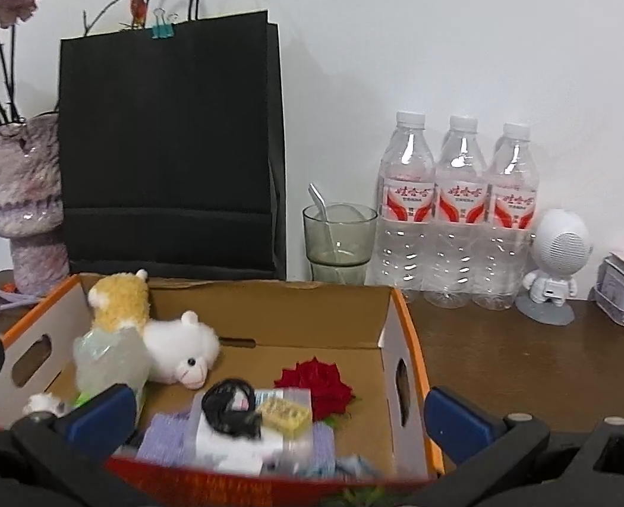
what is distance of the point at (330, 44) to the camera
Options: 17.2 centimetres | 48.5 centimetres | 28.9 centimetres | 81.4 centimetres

48.5 centimetres

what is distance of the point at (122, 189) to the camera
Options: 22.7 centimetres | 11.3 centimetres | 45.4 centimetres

45.4 centimetres

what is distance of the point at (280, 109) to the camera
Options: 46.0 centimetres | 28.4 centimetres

46.0 centimetres

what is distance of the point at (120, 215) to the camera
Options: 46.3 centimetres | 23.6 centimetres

46.3 centimetres

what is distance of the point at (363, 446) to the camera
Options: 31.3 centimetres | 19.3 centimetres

31.3 centimetres

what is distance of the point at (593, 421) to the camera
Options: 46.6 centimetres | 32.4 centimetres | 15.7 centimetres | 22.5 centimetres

32.4 centimetres

